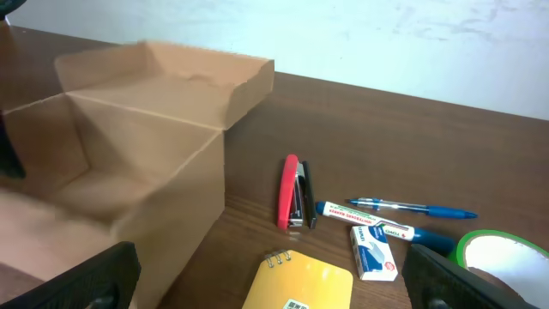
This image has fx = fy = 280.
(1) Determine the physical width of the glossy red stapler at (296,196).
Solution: Just about 3.7 cm.
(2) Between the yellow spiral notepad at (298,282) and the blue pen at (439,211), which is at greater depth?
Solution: Looks like the blue pen.
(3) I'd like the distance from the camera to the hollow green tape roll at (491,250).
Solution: The camera is 24.6 cm from the hollow green tape roll at (491,250).
